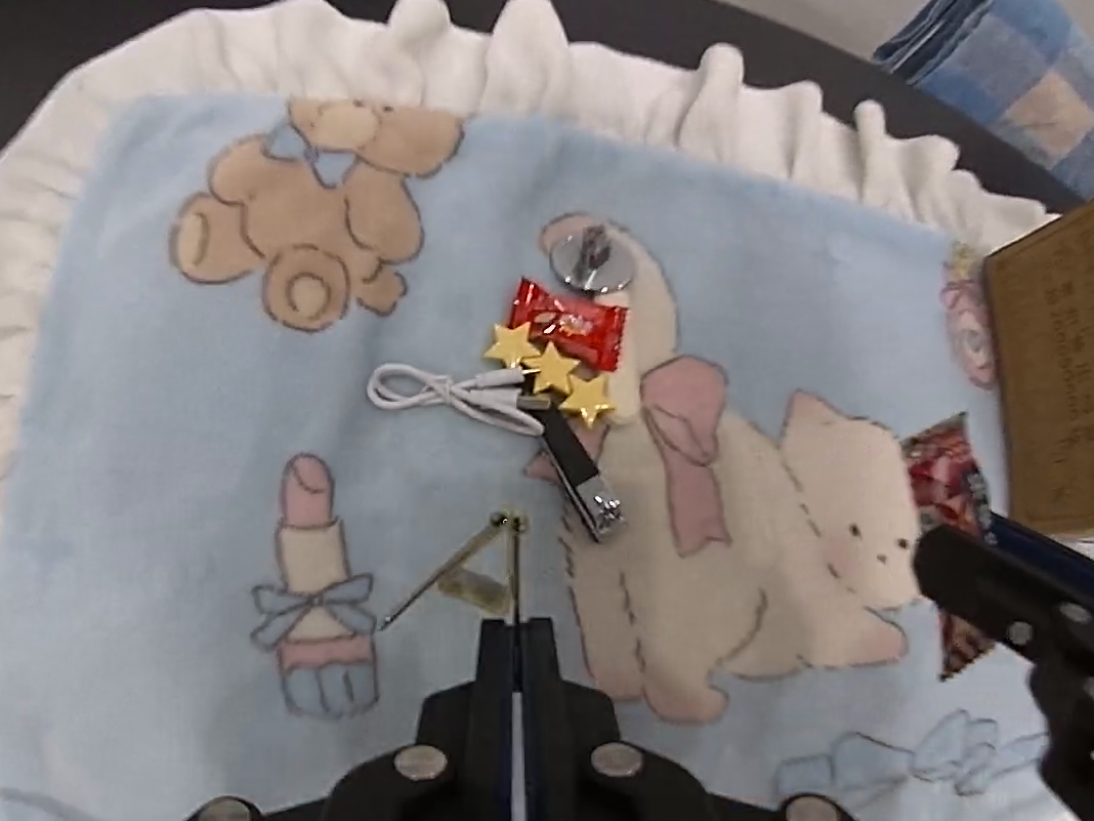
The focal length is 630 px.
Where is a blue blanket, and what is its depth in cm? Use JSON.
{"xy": [212, 528], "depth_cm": 21.9}
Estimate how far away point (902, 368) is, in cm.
30.5
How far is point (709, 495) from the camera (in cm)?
26.6
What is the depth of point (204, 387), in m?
0.23
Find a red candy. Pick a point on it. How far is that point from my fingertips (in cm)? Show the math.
Where the fingertips would meet: pixel (513, 636), depth ≈ 13.1 cm
Red candy: pixel (582, 329), depth ≈ 25.6 cm
Ahead = object depth - fingertip depth = 25.6 - 13.1 = 12.5 cm
Right of the fingertips ≈ 2.8 cm
Down from the fingertips ≈ -9.4 cm
Straight-line distance = √(ahead² + right² + down²) = √(12.5² + 2.8² + (-9.4)²) = 15.9 cm
